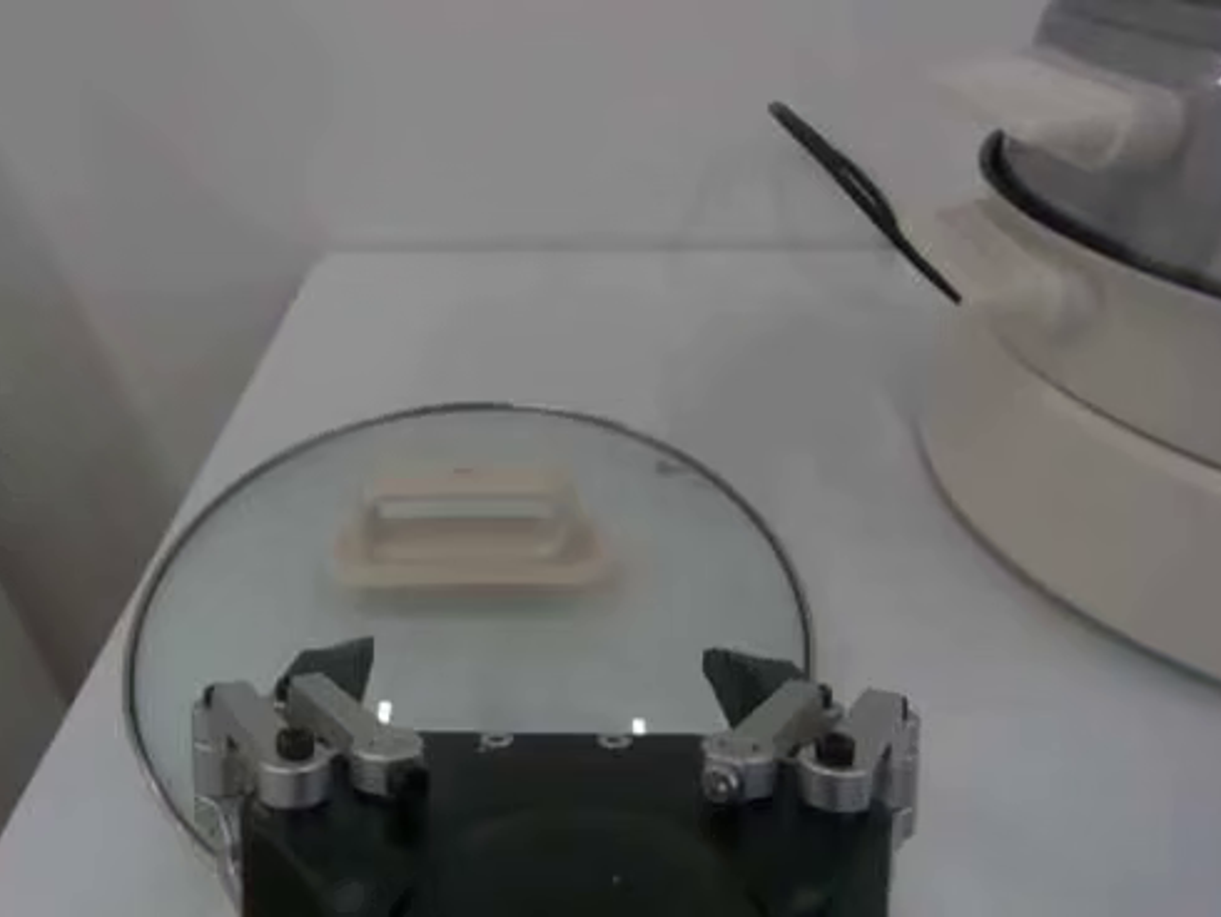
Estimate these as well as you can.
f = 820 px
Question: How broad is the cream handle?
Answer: 1.8 inches.

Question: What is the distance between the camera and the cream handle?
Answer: 13.0 inches.

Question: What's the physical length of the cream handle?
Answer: 4.1 inches.

